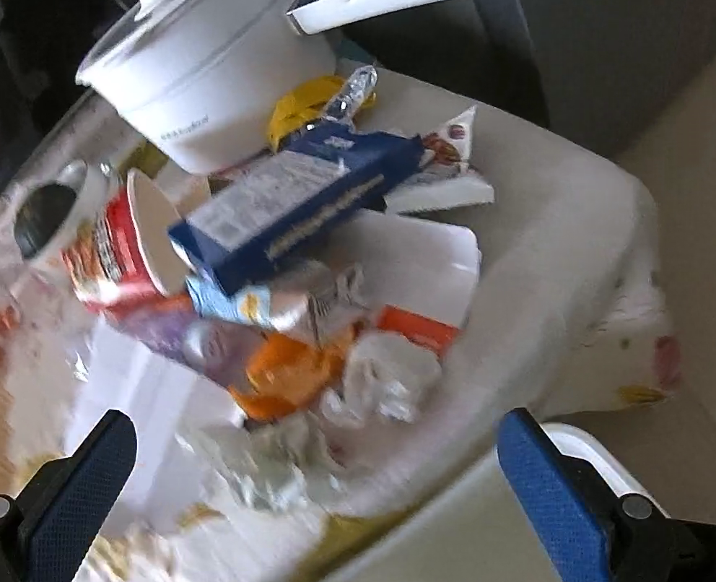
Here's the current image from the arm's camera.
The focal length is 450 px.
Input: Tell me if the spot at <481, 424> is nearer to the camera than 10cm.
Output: no
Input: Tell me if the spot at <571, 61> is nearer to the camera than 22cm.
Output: no
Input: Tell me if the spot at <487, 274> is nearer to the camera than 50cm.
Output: yes
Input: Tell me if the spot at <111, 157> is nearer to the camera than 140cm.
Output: yes
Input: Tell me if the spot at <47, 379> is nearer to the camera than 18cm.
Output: no
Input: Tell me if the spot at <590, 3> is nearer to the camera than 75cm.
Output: yes
